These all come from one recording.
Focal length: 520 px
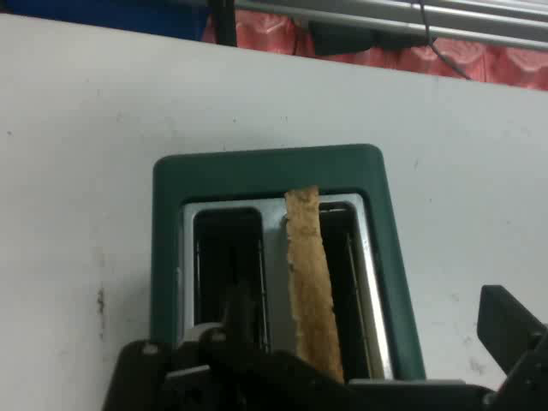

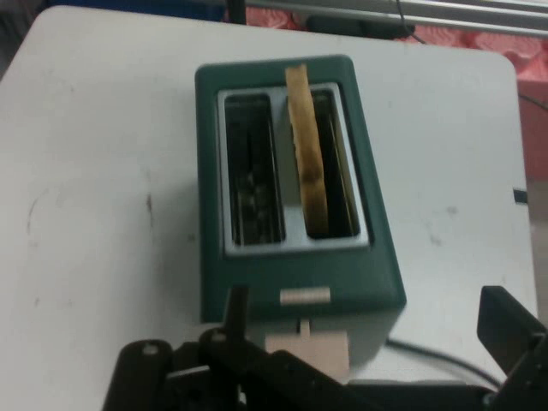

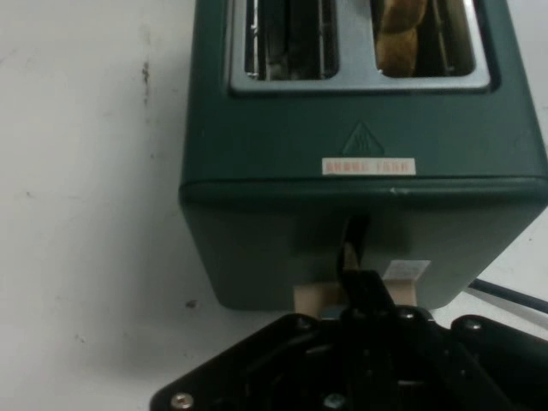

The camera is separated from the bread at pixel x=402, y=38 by 20.2 centimetres.
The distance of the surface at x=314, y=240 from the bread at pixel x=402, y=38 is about 8.5 centimetres.
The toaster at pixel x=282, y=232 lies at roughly 19.3 centimetres from the camera.
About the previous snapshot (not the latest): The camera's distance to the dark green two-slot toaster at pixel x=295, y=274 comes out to 32.2 centimetres.
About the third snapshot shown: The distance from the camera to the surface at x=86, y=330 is 31.3 centimetres.
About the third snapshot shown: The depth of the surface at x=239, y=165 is 17.6 centimetres.
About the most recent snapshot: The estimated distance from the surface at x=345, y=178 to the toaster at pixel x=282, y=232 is 3.5 centimetres.
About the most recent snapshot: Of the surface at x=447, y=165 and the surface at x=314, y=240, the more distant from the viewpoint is the surface at x=314, y=240.
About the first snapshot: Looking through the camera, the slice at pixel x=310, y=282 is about 19.8 centimetres away.
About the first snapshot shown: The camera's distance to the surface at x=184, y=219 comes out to 26.7 centimetres.
